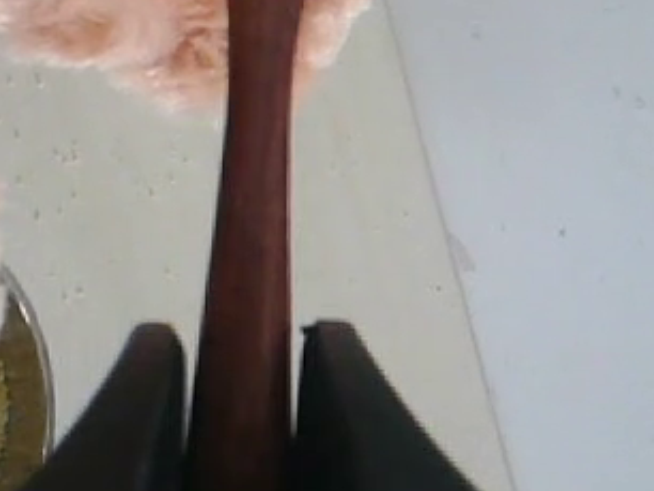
**Question:** what depth is the wooden spoon near x=266, y=58 at
a) 12 cm
b) 6 cm
**Answer:** a

**Question:** The surface at x=362, y=188 and the surface at x=45, y=329: which one is nearer to the camera?
a) the surface at x=362, y=188
b) the surface at x=45, y=329
**Answer:** b

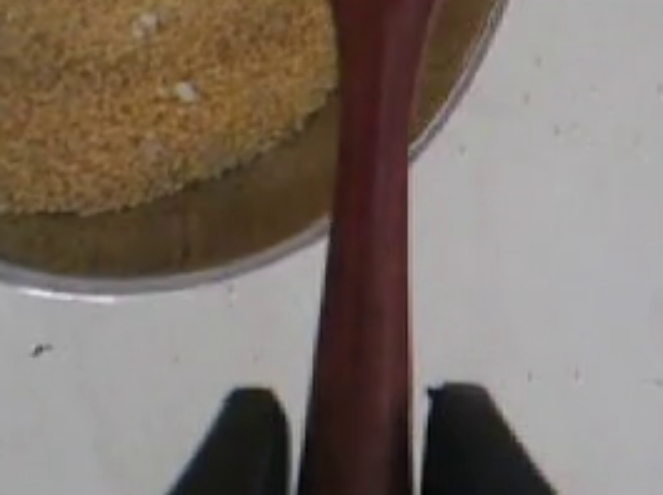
**Question:** what depth is the dark reddish-brown wooden spoon near x=376, y=101 at
a) 42 cm
b) 28 cm
c) 12 cm
d) 18 cm
**Answer:** c

**Question:** The surface at x=8, y=258 and the surface at x=391, y=288: which one is nearer to the camera?
a) the surface at x=391, y=288
b) the surface at x=8, y=258
**Answer:** a

